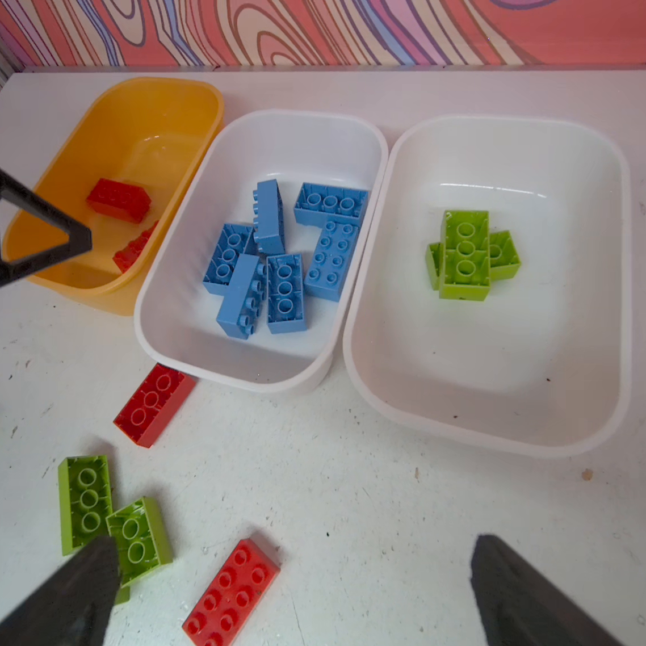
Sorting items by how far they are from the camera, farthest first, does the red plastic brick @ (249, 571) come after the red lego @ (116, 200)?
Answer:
yes
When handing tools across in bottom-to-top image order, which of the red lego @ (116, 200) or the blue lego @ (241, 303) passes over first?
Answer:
the blue lego
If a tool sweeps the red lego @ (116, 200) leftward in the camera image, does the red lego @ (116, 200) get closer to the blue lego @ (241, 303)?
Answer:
no
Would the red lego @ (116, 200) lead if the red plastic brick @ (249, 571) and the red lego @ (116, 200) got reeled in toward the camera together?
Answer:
no
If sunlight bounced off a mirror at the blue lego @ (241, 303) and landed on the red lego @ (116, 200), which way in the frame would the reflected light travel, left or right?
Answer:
left
